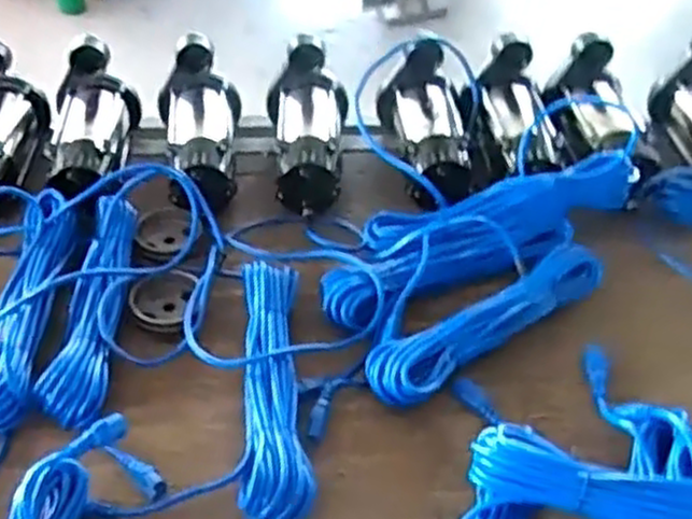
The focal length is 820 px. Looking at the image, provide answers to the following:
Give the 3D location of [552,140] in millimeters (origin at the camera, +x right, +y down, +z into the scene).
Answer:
(290, -167, 1190)

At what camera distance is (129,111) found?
123.3cm

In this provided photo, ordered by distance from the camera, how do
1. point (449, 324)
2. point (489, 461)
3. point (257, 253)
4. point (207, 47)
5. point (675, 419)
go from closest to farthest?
point (489, 461)
point (675, 419)
point (449, 324)
point (257, 253)
point (207, 47)

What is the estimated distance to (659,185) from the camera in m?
1.164

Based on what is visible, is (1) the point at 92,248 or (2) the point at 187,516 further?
(1) the point at 92,248

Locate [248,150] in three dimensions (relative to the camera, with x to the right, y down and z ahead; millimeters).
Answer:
(-152, -169, 1271)

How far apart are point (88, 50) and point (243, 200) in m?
0.312

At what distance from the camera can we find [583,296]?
3.409 feet

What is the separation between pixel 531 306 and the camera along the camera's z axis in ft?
3.302

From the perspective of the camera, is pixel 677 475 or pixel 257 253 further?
pixel 257 253

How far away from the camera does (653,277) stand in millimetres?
1108

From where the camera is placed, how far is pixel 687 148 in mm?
1337

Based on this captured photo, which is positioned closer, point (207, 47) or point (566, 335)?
point (566, 335)

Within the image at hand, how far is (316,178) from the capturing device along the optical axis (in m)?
1.112

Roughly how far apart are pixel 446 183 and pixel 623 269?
258 mm

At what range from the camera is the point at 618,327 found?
1024mm

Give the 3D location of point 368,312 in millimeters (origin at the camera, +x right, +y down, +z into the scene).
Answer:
(26, 63, 963)

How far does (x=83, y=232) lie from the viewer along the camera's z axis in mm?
1038

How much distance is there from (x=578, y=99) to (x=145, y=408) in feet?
2.579

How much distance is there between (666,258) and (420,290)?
0.342m

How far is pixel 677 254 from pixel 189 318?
662mm

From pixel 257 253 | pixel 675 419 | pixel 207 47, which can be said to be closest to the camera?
pixel 675 419

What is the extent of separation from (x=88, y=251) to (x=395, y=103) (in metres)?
0.522
